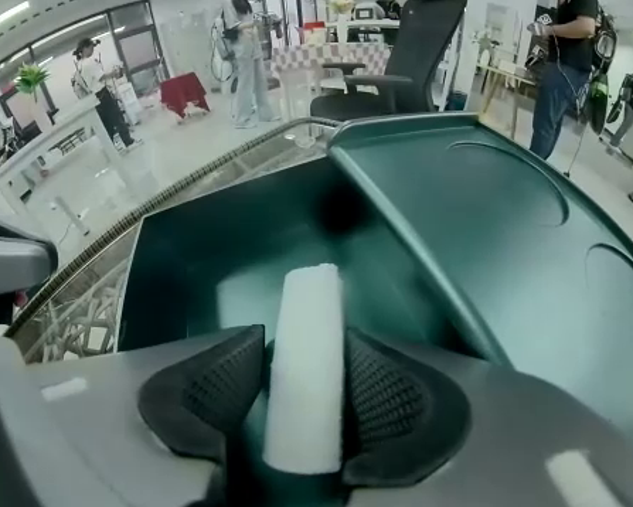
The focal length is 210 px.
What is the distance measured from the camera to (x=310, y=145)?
281mm

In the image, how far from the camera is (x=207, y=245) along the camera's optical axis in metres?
0.146

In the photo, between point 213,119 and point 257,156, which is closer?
point 257,156

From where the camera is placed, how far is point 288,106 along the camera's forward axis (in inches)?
69.45

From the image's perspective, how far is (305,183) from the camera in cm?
13.7

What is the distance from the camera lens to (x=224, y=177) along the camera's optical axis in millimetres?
252

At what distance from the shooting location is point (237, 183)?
0.118 metres

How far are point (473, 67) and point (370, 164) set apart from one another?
314.2 centimetres

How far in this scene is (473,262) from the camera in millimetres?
71

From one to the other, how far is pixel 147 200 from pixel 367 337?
10.47 inches

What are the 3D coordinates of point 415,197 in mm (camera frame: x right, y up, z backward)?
(46, 25, -92)

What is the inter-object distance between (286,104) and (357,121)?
6.980ft

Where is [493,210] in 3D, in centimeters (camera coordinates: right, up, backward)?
(8.5, 1.8, -8.5)

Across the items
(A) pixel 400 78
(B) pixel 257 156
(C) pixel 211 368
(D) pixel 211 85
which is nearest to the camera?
(C) pixel 211 368

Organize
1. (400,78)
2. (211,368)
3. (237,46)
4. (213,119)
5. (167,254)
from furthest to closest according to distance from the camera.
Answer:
(213,119), (237,46), (400,78), (167,254), (211,368)

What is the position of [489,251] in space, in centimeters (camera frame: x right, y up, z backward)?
(6.8, -0.1, -7.3)

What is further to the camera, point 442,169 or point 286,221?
point 286,221

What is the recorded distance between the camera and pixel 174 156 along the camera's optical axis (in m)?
1.855

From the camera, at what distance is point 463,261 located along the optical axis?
72 mm

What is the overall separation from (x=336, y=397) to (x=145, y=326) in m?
0.099

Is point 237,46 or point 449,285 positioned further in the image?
point 237,46

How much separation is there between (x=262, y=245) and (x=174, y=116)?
4.356 metres

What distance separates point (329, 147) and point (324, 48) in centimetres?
168.5
